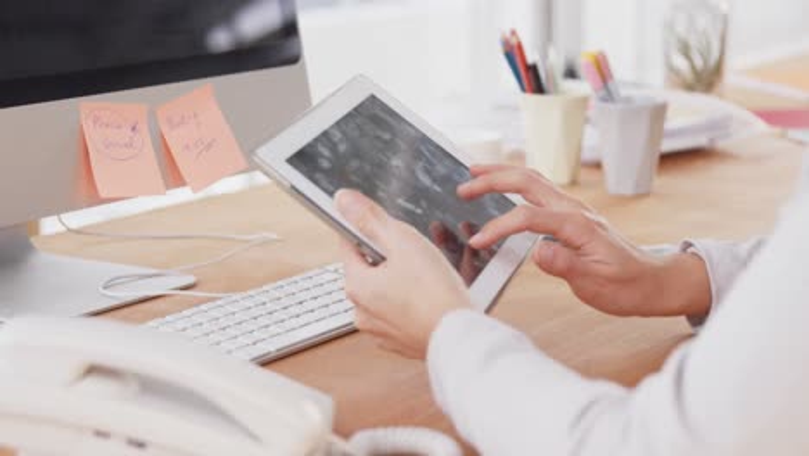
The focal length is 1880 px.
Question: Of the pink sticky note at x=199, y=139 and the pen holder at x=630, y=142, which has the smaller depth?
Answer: pink sticky note

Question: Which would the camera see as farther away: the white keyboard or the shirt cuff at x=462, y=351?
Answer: white keyboard

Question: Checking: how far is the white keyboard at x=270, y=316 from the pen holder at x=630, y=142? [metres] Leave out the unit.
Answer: 0.65

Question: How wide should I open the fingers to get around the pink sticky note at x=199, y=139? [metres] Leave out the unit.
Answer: 0.08

